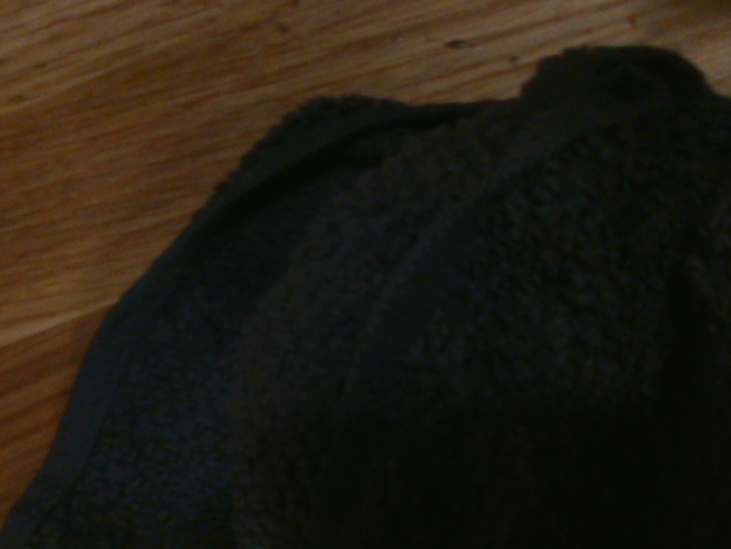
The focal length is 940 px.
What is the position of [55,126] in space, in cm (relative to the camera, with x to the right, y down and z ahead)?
(-7.3, -3.5, 22.4)

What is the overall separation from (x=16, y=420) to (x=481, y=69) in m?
0.131

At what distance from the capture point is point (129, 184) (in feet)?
0.719

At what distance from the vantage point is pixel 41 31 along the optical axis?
0.751 feet

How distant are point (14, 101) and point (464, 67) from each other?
0.107 meters

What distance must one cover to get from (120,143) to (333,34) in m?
0.056

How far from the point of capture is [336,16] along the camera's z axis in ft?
0.713

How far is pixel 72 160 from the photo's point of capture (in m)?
0.222

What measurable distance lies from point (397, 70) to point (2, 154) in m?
0.096

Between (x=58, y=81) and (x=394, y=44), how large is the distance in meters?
0.081

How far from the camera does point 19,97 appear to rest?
227 mm

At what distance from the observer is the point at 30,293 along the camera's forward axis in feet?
0.719

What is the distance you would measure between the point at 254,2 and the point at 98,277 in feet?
0.241

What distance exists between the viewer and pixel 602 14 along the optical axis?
20.7cm

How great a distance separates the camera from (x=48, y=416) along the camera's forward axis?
21.5cm

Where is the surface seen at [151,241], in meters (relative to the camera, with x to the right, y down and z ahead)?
(-0.049, -0.007, 0.216)

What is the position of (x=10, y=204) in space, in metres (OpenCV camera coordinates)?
(-0.084, -0.016, 0.223)

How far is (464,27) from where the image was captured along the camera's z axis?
0.695 ft
